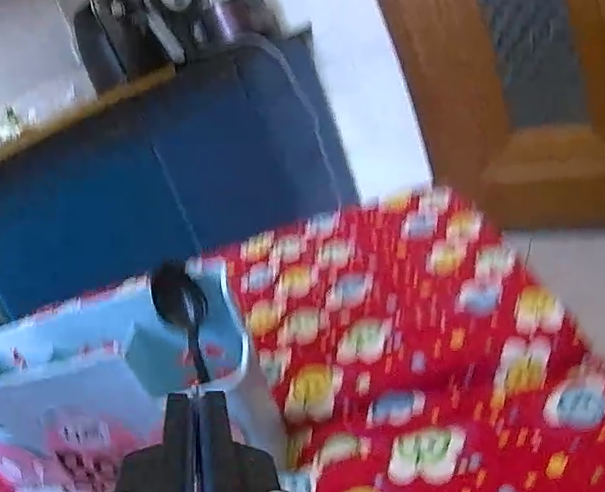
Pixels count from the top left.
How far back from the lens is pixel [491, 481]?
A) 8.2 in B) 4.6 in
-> A)
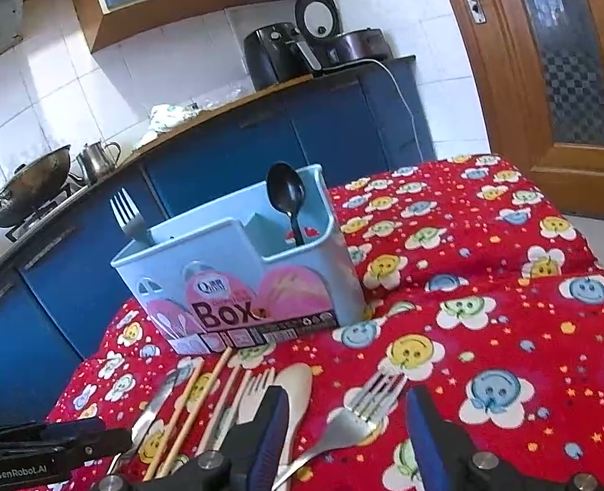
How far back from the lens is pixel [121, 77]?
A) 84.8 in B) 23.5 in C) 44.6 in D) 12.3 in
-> C)
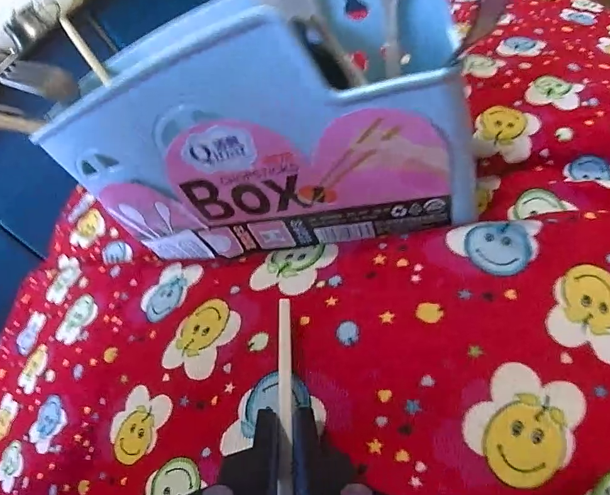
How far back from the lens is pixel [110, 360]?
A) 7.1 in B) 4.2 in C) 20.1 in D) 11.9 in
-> A)
